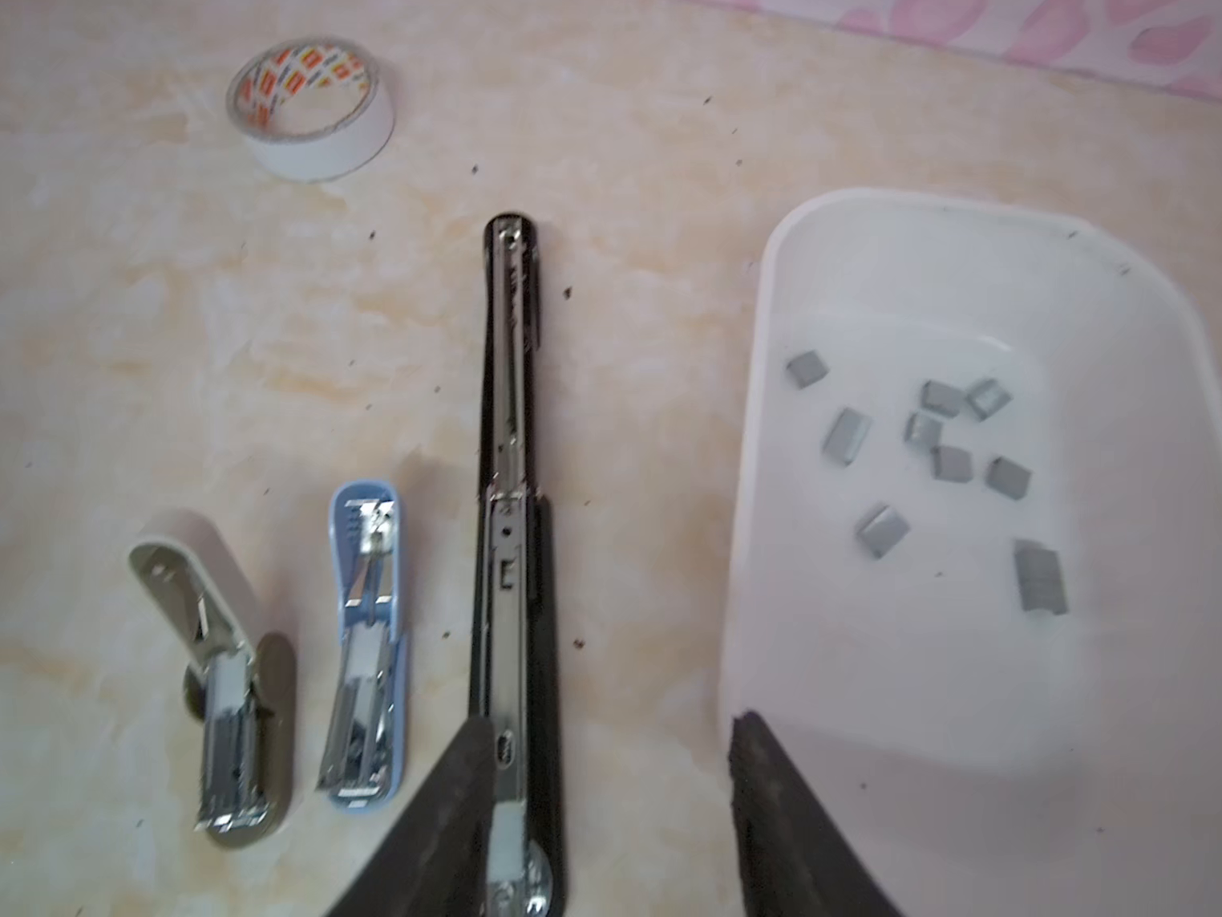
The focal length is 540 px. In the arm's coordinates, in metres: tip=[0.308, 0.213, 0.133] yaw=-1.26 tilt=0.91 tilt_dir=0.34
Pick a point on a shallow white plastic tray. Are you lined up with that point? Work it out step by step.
Shallow white plastic tray: at (1081, 761)
Going straight down, the gripper lands at: (613, 724)
Gap right in the image ≈ 0.170 m
Gap up in the image ≈ -0.013 m
Image right, in the arm's axes = (cos(yaw), sin(yaw)) = (cos(-1.26), sin(-1.26)) = (0.306, -0.952)
Image up, in the arm's axes = (-sin(yaw), cos(yaw)) = (0.952, 0.306)
Move = gap right × image right + gap up × image up = 0.170 × (0.306, -0.952) + (-0.013) × (0.952, 0.306) = (0.040, -0.166) m
Goal = tip + move = (0.308, 0.213) + (0.040, -0.166) = (0.348, 0.047) m
Length of the move = √(0.040² + (-0.166)²) = 0.171 m
Lined up (within 0.02 m)? 0.171 ≥ 0.02, so no
